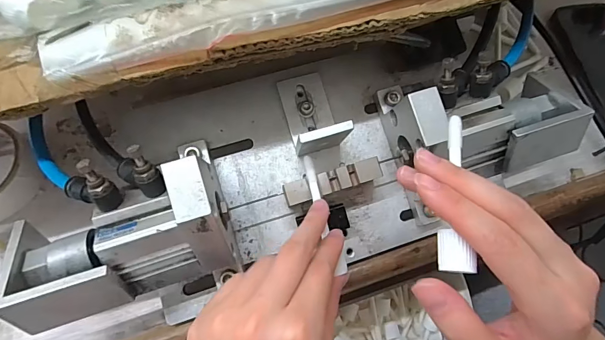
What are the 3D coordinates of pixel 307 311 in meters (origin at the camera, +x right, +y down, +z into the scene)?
(0.003, 0.068, 0.186)

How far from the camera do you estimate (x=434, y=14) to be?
0.738 feet

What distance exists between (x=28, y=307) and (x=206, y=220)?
0.110 metres

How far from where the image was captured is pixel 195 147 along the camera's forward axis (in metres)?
0.274

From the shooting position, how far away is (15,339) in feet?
0.977

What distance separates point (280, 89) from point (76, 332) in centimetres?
23.6

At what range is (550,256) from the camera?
0.167m

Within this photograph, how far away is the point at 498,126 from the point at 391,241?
0.377 ft

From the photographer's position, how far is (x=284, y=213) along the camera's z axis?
0.960ft

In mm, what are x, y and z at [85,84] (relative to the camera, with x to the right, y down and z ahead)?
(-117, -47, 212)

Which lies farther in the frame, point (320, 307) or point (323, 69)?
point (323, 69)

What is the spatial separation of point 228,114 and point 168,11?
0.099 metres

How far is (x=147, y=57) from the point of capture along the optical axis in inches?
8.15

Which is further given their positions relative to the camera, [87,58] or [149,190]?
[149,190]

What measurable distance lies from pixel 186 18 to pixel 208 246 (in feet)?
0.437

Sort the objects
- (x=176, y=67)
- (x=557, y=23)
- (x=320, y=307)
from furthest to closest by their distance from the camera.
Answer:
1. (x=557, y=23)
2. (x=176, y=67)
3. (x=320, y=307)

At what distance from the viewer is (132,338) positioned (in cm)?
28.9

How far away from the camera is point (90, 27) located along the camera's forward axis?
0.210 m

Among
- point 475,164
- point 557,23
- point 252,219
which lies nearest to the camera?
point 475,164

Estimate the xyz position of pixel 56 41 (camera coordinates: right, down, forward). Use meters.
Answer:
(-0.131, -0.069, 0.210)

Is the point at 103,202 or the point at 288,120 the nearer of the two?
the point at 103,202

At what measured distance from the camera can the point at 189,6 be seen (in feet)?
0.694

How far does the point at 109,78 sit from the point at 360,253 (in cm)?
20.5
